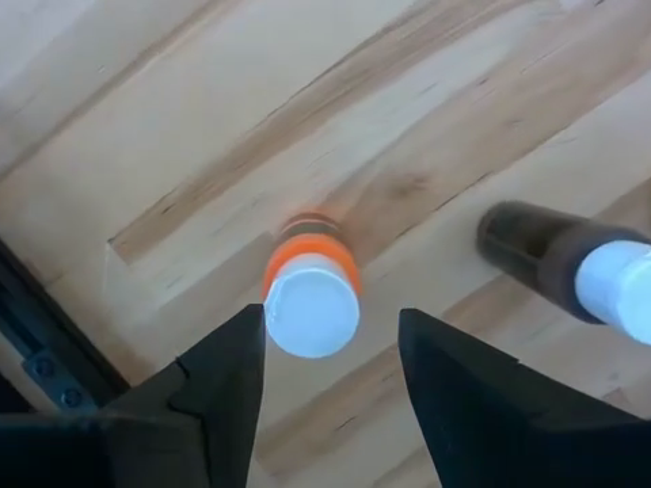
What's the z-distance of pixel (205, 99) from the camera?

20.2 centimeters

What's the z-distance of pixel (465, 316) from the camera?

23.1 centimeters

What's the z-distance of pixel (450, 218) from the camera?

22.0 centimeters

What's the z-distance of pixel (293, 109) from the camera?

20.5 centimeters

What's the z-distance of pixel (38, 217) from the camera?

21.1 centimeters

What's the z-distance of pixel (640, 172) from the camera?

21.9 centimeters

